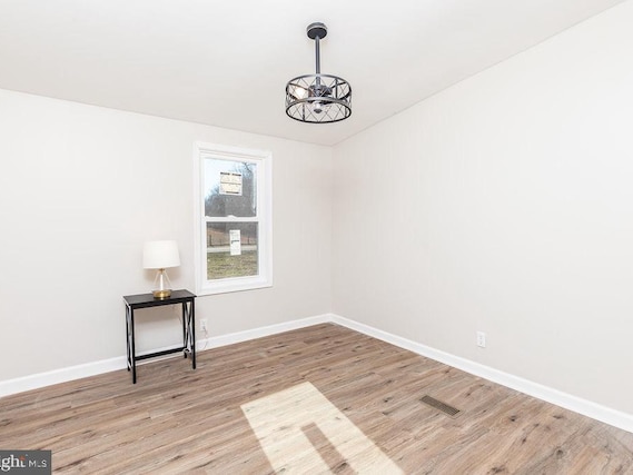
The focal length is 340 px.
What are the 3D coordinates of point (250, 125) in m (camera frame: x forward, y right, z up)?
(3.67, -0.69, 1.19)

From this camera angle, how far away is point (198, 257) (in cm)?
361

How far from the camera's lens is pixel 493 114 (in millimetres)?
2700

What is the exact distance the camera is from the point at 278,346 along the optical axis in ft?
12.1

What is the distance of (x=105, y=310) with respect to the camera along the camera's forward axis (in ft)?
10.3

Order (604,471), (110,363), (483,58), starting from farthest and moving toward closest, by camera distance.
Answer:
1. (110,363)
2. (483,58)
3. (604,471)

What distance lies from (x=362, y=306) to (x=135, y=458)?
2.68 m

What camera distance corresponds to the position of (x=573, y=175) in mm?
2244

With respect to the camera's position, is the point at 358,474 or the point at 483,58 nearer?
the point at 358,474

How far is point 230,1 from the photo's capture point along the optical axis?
6.42ft

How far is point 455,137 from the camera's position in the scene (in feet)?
9.78

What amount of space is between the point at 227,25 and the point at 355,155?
2.26 meters

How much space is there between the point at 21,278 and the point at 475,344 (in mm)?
3710

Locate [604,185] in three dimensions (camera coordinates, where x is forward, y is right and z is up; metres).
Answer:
(2.11, 1.83, 0.33)

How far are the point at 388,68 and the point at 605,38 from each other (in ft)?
4.54

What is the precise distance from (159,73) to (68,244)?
1597mm

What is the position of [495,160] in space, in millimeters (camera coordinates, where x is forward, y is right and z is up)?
(2696, 1438, 614)

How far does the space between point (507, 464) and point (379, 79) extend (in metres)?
2.79

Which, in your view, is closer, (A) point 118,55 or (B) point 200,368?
(A) point 118,55

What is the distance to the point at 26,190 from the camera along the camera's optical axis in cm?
279

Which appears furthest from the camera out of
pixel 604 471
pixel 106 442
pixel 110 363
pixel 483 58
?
pixel 110 363

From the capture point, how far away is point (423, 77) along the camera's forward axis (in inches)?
112

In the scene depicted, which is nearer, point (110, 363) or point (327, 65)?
point (327, 65)
